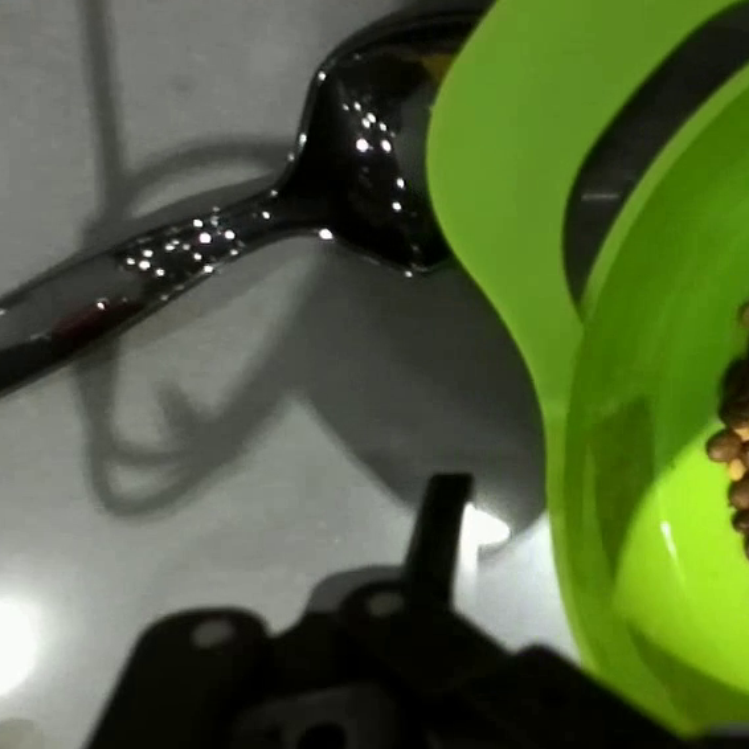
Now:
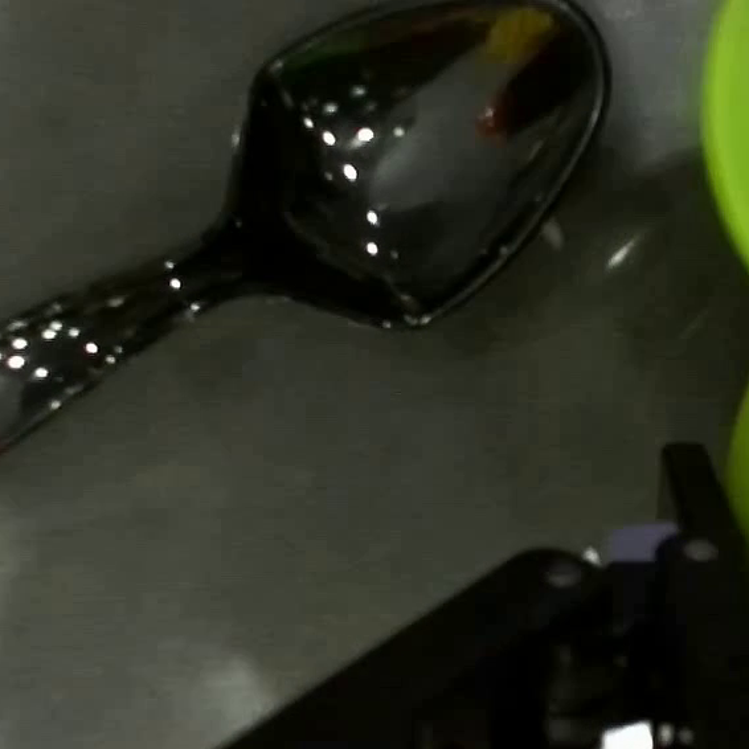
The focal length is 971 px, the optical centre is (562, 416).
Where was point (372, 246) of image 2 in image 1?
[397, 205]
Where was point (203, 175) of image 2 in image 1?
[284, 135]
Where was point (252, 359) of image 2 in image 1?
[308, 279]
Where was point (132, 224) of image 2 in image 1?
[231, 168]
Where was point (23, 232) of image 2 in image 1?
[154, 168]
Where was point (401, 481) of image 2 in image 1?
[412, 386]
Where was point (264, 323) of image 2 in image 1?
[319, 253]
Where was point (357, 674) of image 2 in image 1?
on the gripper
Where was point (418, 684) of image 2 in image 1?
on the gripper
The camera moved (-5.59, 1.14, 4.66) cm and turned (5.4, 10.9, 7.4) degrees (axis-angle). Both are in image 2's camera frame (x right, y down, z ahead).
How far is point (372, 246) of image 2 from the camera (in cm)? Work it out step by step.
In image 1: (397, 205)
Lens distortion: small
Corrected for the turn = (397, 205) rotated by (-5.4, -10.9, -7.4) degrees = (181, 326)
Shift in x = 181 - 372 = -191 px
Pixels from centre = 181 - 562 = -381 px
Depth = (focal length * move right - pixels from centre * move ahead) / shift = (971 * (-5.59) - (-381) * 4.66) / (-191) = (-5427.89 - (-1775.46)) / (-191) = -3652.43 / (-191) = 19.1 cm
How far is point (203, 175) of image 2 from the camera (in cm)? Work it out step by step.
In image 1: (284, 135)
Lens distortion: small
Corrected for the turn = (284, 135) rotated by (-5.4, -10.9, -7.4) degrees = (48, 266)
Shift in x = 48 - 203 = -155 px
Pixels from centre = 48 - 562 = -514 px
Depth = (focal length * move right - pixels from centre * move ahead) / shift = (971 * (-5.59) - (-514) * 4.66) / (-155) = (-5427.89 - (-2395.24)) / (-155) = -3032.65 / (-155) = 19.6 cm
